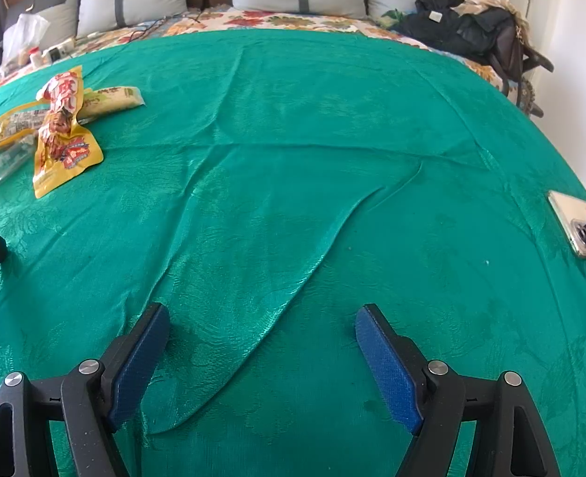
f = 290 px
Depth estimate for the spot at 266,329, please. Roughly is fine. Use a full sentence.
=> The depth of the spot at 266,329 is 0.12 metres.
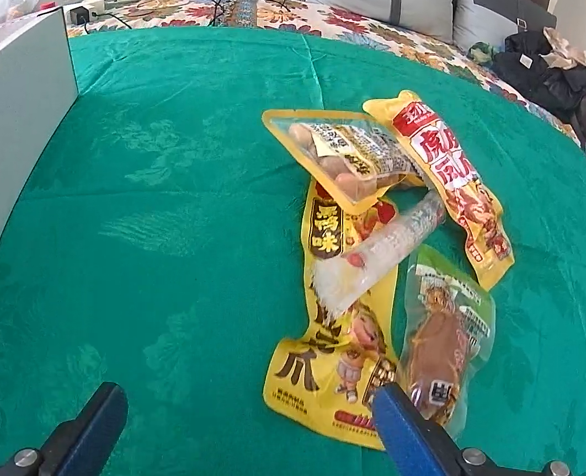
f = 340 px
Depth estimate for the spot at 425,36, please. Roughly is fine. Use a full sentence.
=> The depth of the spot at 425,36 is 1.03 metres.
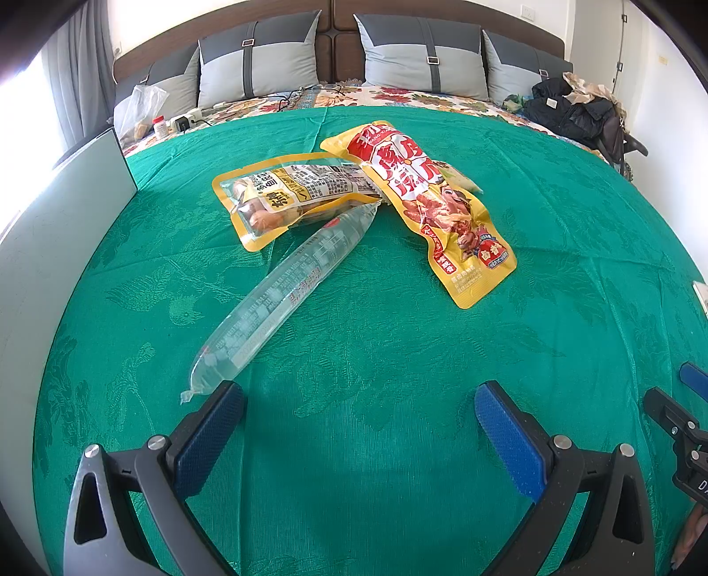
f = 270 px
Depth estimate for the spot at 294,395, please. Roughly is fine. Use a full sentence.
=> The depth of the spot at 294,395 is 0.11 metres.
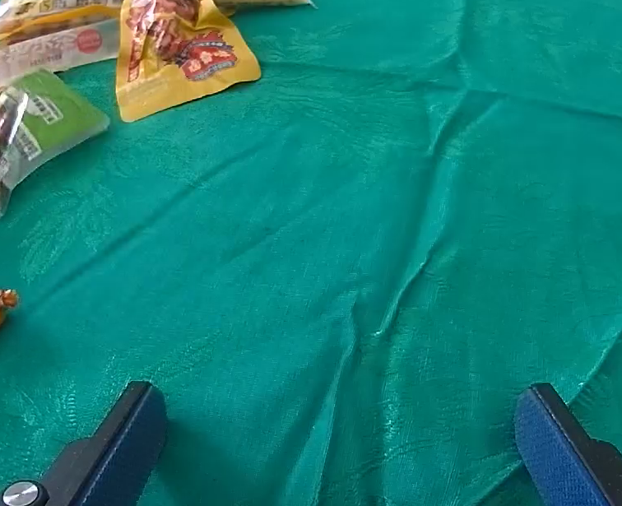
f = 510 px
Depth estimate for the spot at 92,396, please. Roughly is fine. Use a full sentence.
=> The depth of the spot at 92,396 is 0.12 metres.
